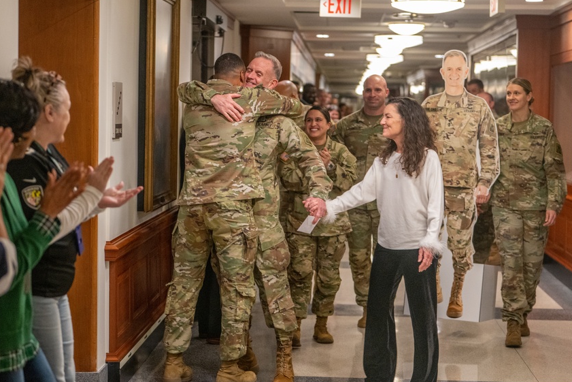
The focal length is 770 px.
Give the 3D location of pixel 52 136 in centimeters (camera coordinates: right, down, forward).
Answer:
(-79, -18, 260)

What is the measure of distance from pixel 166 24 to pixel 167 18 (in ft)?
0.22

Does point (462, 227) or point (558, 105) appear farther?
point (558, 105)

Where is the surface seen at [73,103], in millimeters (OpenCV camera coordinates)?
(-1094, -451, 3964)

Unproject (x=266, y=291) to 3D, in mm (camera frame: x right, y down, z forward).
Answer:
(-109, 574, 4404)

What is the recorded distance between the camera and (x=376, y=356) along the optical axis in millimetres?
4237

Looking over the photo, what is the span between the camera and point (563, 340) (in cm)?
558

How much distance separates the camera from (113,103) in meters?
4.18

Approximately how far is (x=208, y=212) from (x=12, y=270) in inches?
88.5

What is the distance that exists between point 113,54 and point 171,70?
1.39 m

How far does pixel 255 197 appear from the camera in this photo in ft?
13.9

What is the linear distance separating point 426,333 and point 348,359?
1.01 metres

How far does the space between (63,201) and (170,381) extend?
242cm

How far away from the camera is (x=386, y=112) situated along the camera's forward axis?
4.12m

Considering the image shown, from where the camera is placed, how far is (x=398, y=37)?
33.9 ft

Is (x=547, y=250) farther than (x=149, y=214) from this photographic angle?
Yes

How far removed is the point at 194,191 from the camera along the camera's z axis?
422cm

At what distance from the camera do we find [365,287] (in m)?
5.64

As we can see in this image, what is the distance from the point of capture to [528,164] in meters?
5.54

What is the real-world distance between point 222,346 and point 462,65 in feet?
8.52

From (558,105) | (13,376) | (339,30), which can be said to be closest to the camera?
(13,376)

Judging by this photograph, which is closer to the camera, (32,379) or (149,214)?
(32,379)

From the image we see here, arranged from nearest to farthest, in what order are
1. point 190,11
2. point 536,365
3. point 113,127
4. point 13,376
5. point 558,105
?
point 13,376 < point 113,127 < point 536,365 < point 190,11 < point 558,105
